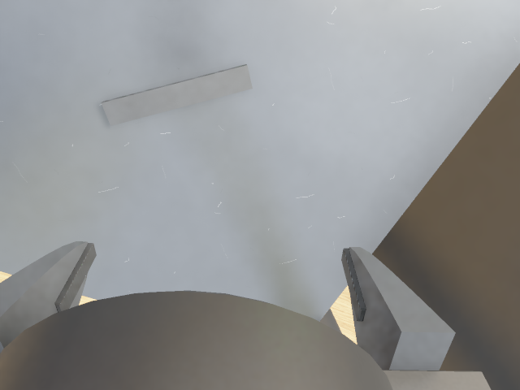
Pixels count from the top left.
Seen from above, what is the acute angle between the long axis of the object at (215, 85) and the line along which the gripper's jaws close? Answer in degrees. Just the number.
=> 14
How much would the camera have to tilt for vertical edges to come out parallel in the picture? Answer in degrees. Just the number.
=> 61
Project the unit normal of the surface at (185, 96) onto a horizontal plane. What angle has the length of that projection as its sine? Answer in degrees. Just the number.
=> 0
